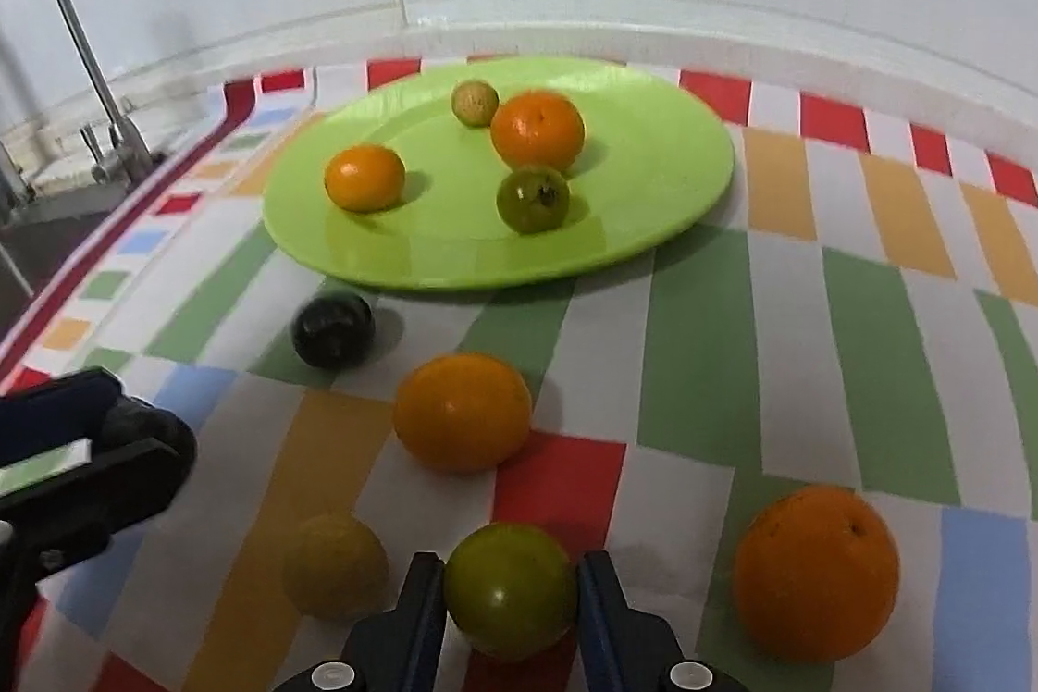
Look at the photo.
breadth of the green fruit: 1.1 in
the green fruit at x=512, y=590 to the bench cloth at x=826, y=354 dist: 5.4 in
